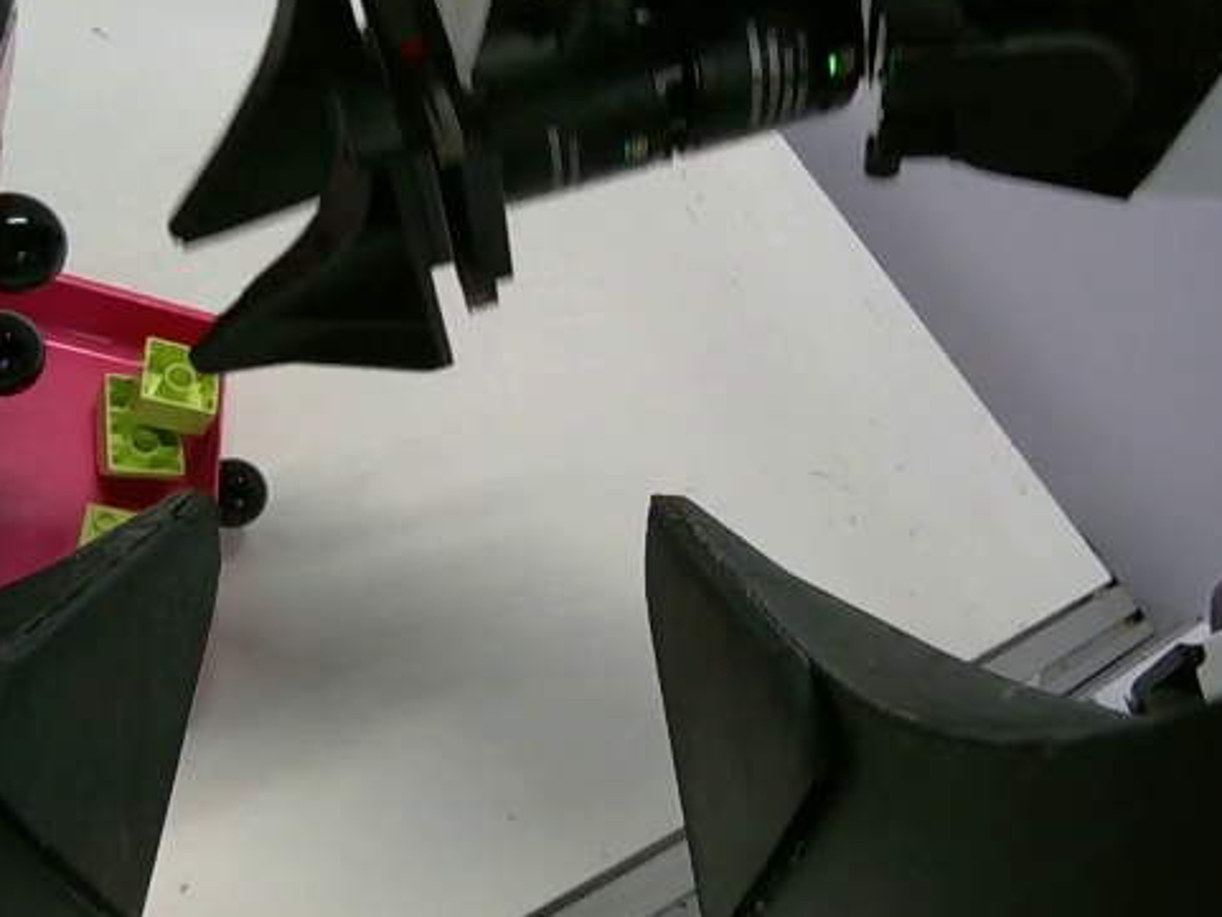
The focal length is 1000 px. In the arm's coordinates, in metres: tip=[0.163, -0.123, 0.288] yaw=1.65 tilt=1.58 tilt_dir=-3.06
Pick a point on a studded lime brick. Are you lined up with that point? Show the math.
Studded lime brick: pixel (174, 394)
Going straight down, the gripper lands at: (93, 911)
Error right in the picture ≈ -0.020 m (measured parallel to the ground, though from here the point appears right of the landing spot)
Error up in the picture ≈ 0.183 m
Picture right, in the arm's axes = (cos(yaw), sin(yaw)) = (cos(1.65), sin(1.65)) = (-0.079, 0.997)
Picture up, in the arm's axes = (-sin(yaw), cos(yaw)) = (-0.997, -0.079)
Move = error right * picture right + error up * picture up = -0.020 * (-0.079, 0.997) + 0.183 * (-0.997, -0.079) = (-0.181, -0.034) m
Target = tip + move = (0.163, -0.123) + (-0.181, -0.034) = (-0.018, -0.157) m
Length of the move = sqrt((-0.181)^2 + (-0.034)^2) = 0.184 m
Lined up (within 0.02 m)? 0.184 >= 0.02, so no
